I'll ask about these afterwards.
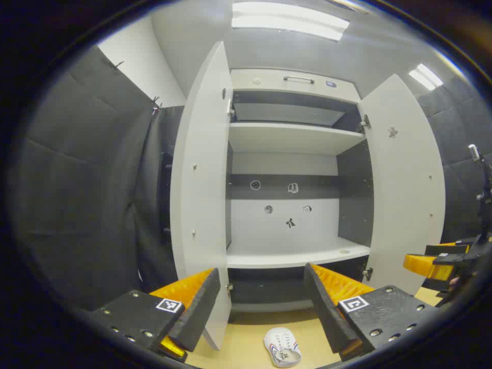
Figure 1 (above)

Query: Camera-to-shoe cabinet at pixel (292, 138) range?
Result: That's 53.7 centimeters.
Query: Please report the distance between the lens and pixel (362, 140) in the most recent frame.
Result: I'd say 46.3 centimeters.
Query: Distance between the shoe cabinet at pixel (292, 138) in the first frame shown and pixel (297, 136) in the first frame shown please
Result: Just about 2.3 centimeters.
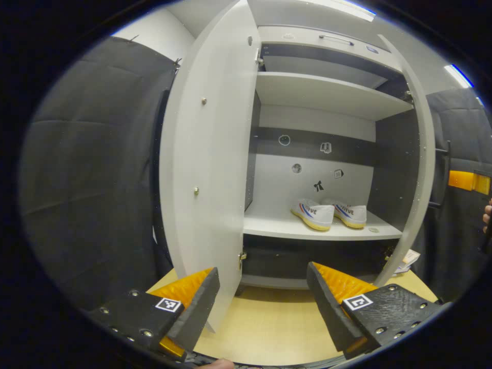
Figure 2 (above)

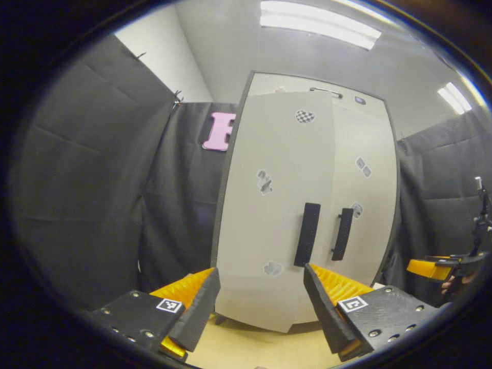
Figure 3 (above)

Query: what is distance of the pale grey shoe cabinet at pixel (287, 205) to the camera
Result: About 36.4 centimeters from the camera.
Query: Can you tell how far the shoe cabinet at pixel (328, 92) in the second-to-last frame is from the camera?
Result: Its depth is about 39.1 centimeters.
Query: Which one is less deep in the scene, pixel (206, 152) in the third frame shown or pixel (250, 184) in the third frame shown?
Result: Going with pixel (250, 184) in the third frame shown.
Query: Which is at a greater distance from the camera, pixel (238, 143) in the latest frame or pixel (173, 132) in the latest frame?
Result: Pixel (173, 132) in the latest frame is the farther one.
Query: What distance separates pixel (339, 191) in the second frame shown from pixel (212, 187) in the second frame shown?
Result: About 60.3 centimeters.
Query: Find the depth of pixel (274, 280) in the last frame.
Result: 33.9 centimeters from the camera.
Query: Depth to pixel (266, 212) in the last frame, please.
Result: Around 38.1 centimeters.
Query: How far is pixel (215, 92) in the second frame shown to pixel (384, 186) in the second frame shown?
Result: approx 65.1 centimeters
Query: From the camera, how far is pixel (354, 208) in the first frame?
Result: 51.9 centimeters or so.
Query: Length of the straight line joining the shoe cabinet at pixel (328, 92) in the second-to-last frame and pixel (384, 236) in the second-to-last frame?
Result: Just about 53.4 centimeters.
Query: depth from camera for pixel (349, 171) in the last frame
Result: About 37.1 centimeters from the camera.
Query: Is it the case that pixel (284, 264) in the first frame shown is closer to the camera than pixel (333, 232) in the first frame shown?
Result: Yes.
